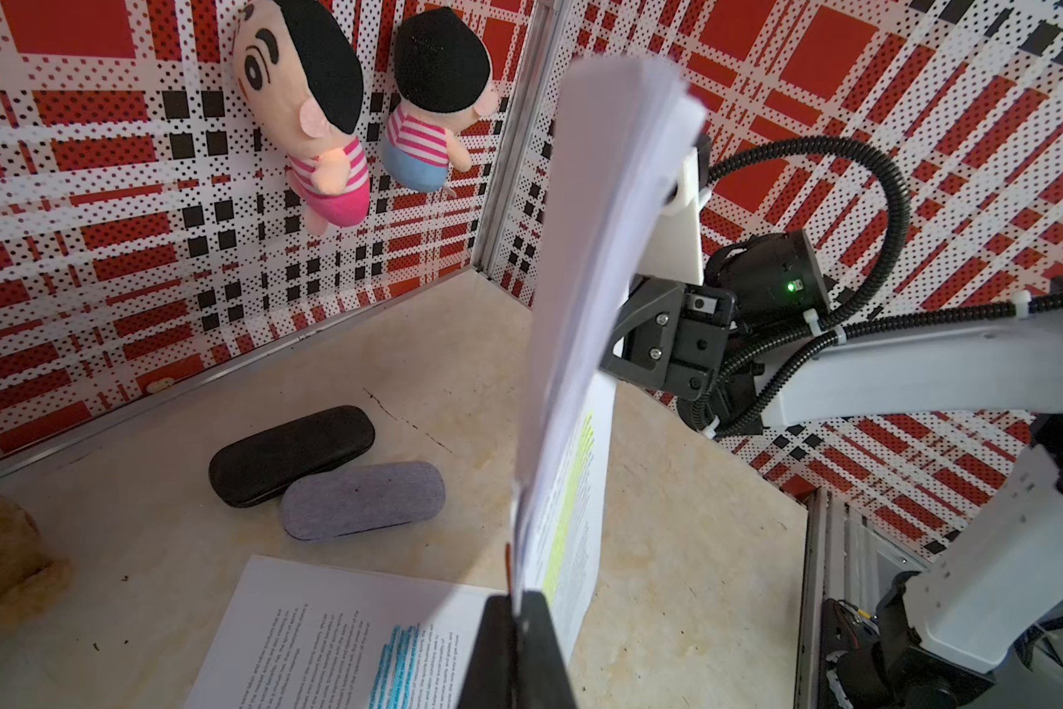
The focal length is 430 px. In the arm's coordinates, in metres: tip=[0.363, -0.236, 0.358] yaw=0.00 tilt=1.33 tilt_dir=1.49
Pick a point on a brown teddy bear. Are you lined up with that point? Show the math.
Brown teddy bear: pixel (9, 589)
Where the gripper would land if lowered vertically: (512, 616)
Error right in the picture ≈ -0.279 m
Error up in the picture ≈ 0.094 m
Picture right, in the arm's axes = (cos(yaw), sin(yaw)) = (cos(0.00), sin(0.00)) = (1.000, 0.000)
Picture up, in the arm's axes = (-sin(yaw), cos(yaw)) = (0.000, 1.000)
Move = error right × picture right + error up × picture up = -0.279 × (1.000, 0.000) + 0.094 × (0.000, 1.000) = (-0.279, 0.094) m
Target = tip + move = (0.363, -0.236) + (-0.279, 0.094) = (0.084, -0.142) m
Length of the move = √((-0.279)² + 0.094²) = 0.294 m
Lined up (within 0.02 m)? 0.294 ≥ 0.02, so no
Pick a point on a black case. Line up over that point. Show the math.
Black case: pixel (321, 440)
Where the gripper would land if lowered vertically: (512, 616)
Error right in the picture ≈ -0.126 m
Error up in the picture ≈ 0.267 m
Picture right, in the arm's axes = (cos(yaw), sin(yaw)) = (cos(0.00), sin(0.00)) = (1.000, 0.000)
Picture up, in the arm's axes = (-sin(yaw), cos(yaw)) = (0.000, 1.000)
Move = error right × picture right + error up × picture up = -0.126 × (1.000, 0.000) + 0.267 × (0.000, 1.000) = (-0.126, 0.267) m
Target = tip + move = (0.363, -0.236) + (-0.126, 0.267) = (0.237, 0.031) m
Length of the move = √((-0.126)² + 0.267²) = 0.295 m
Lined up before moving (within 0.02 m)? 0.295 ≥ 0.02, so no
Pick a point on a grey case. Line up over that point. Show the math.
Grey case: pixel (359, 499)
Where the gripper would land if lowered vertically: (512, 616)
Error right in the picture ≈ -0.070 m
Error up in the picture ≈ 0.207 m
Picture right, in the arm's axes = (cos(yaw), sin(yaw)) = (cos(0.00), sin(0.00)) = (1.000, 0.000)
Picture up, in the arm's axes = (-sin(yaw), cos(yaw)) = (0.000, 1.000)
Move = error right × picture right + error up × picture up = -0.070 × (1.000, 0.000) + 0.207 × (0.000, 1.000) = (-0.070, 0.207) m
Target = tip + move = (0.363, -0.236) + (-0.070, 0.207) = (0.293, -0.029) m
Length of the move = √((-0.070)² + 0.207²) = 0.219 m
Lined up before moving (within 0.02 m)? 0.219 ≥ 0.02, so no
